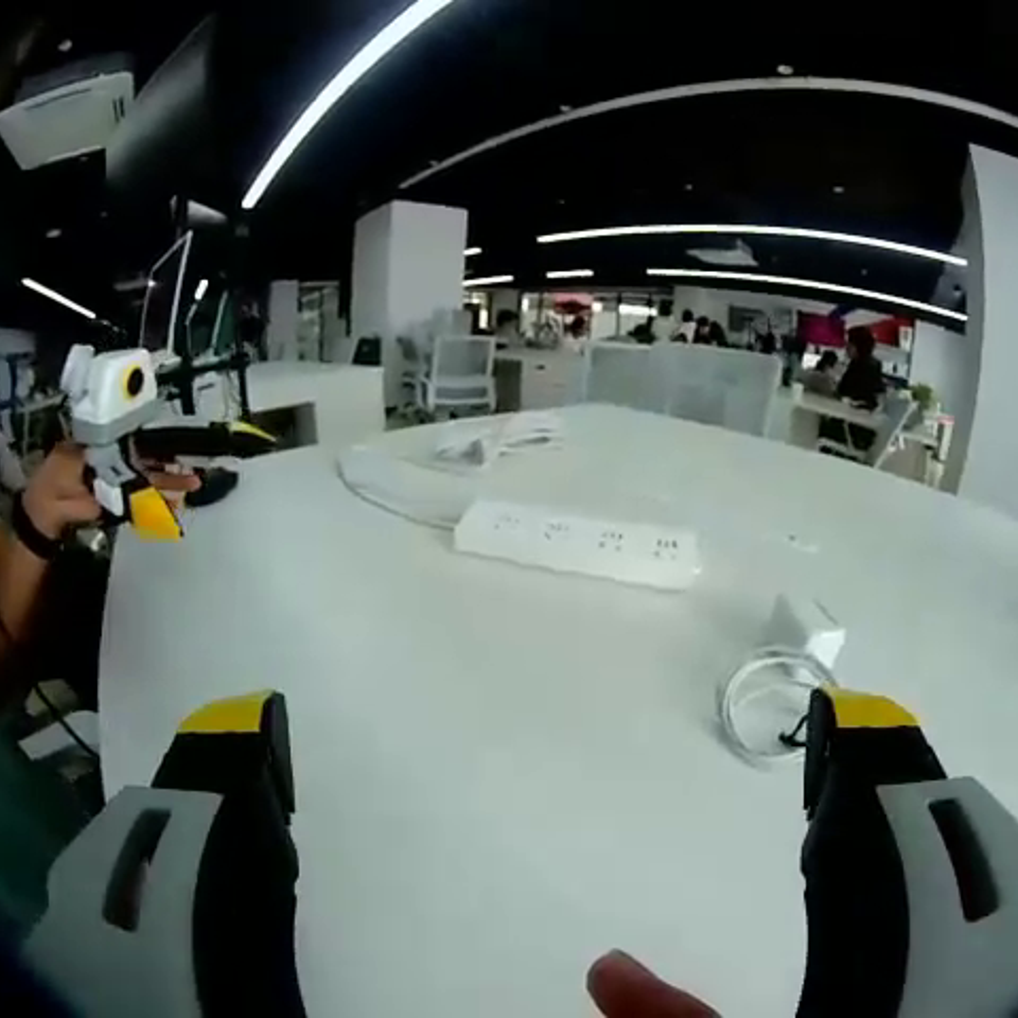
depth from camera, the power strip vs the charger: farther
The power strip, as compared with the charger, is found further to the left in the image.
